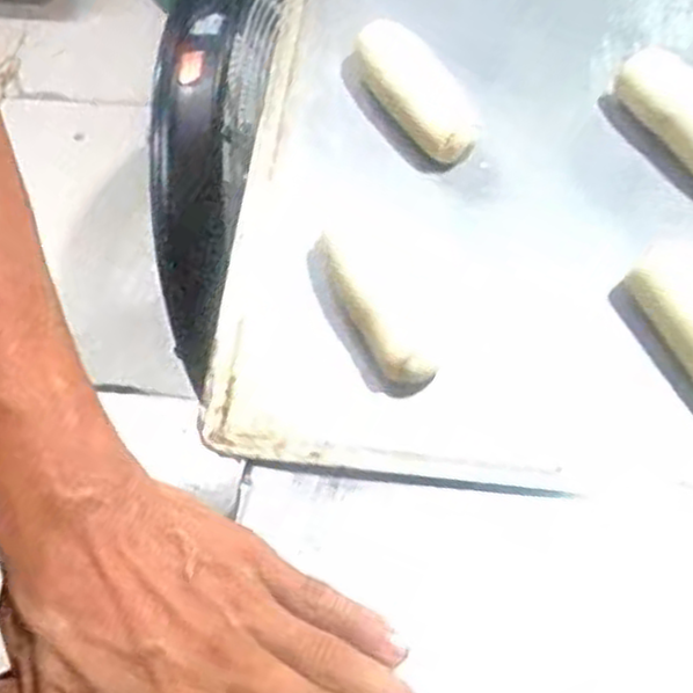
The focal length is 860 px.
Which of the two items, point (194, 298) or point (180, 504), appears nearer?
point (180, 504)

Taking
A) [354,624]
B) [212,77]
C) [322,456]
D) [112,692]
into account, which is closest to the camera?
[112,692]

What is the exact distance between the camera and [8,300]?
0.300 meters

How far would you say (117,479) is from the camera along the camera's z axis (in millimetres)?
320

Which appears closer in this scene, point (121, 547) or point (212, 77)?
point (121, 547)

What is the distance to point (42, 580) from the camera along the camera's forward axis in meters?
0.301

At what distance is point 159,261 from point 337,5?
360mm

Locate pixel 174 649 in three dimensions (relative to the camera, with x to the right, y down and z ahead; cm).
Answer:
(-6.2, 10.8, 29.9)

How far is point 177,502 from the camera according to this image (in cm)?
33.3

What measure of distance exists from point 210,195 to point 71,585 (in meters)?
0.583

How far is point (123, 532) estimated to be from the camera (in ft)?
1.025

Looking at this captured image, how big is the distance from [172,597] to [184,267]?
567 mm

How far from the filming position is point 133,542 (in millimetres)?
314

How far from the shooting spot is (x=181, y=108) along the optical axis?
0.851 m

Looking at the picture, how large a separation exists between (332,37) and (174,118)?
35.5 centimetres

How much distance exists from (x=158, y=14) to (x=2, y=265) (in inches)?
59.07

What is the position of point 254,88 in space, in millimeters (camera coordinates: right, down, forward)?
(-89, -245, 835)

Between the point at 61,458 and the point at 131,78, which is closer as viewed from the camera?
the point at 61,458

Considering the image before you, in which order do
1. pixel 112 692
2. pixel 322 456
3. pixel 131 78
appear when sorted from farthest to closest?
1. pixel 131 78
2. pixel 322 456
3. pixel 112 692

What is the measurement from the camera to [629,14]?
0.641 m

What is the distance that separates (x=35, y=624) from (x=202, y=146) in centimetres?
61.7

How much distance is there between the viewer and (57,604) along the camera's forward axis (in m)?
0.298

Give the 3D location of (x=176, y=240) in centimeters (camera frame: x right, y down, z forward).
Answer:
(-16.6, -10.3, 84.0)
